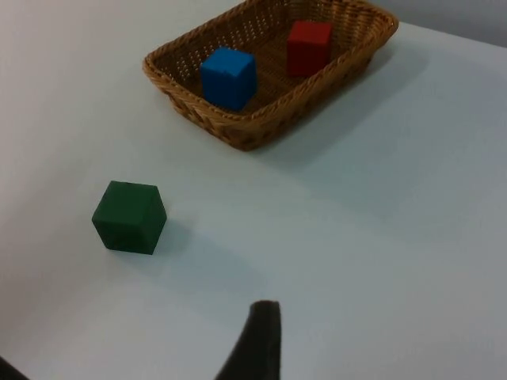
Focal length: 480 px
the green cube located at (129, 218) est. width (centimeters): 7.1
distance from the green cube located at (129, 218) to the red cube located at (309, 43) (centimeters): 31.5
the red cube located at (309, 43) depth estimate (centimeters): 59.3
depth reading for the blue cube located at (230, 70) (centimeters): 56.2
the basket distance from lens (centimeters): 67.6
